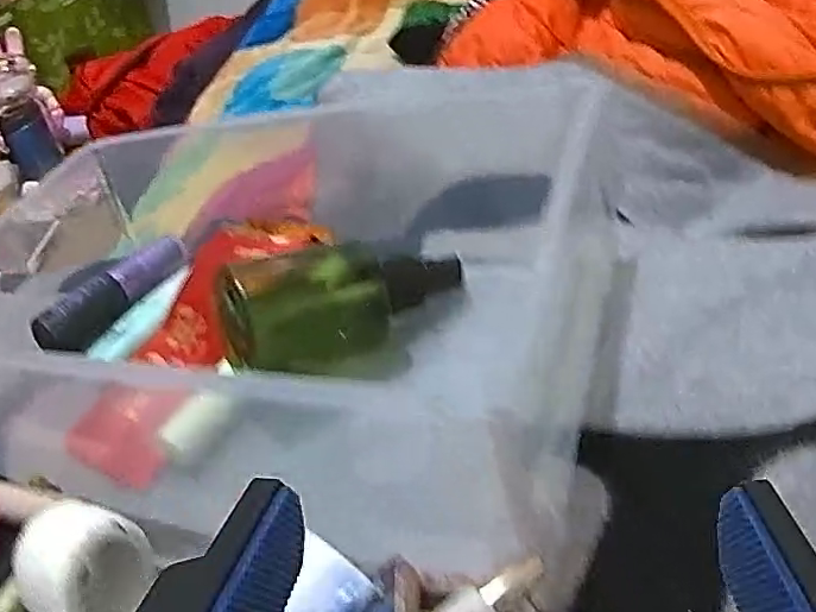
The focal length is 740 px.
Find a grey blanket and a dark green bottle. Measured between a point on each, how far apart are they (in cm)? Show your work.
Grey blanket: at (772, 301), depth: about 24.8 cm
Dark green bottle: at (304, 311), depth: about 23.4 cm
Gap in the image plane: about 16.0 cm
Depth gap = 24.8 - 23.4 = 1.4 cm
Distance = sqrt(gap in the image plane^2 + depth gap^2) = sqrt(16.0^2 + 1.4^2) = 16.1 cm
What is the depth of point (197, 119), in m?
0.705
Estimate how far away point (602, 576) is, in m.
0.186
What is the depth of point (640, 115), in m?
0.432
